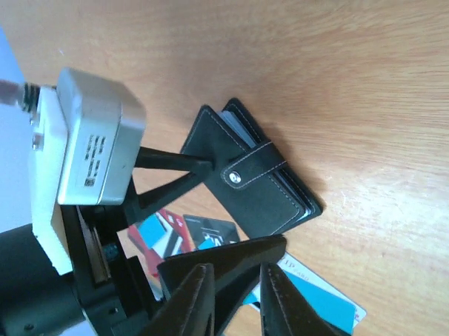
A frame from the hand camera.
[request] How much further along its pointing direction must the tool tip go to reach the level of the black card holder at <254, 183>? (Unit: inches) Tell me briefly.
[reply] That'd be 4.5 inches.
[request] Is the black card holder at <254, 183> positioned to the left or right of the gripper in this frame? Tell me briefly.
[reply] Right, judging by the image.
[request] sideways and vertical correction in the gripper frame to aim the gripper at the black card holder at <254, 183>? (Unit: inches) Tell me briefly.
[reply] The gripper should go 0.5 inches right and 0.9 inches down.
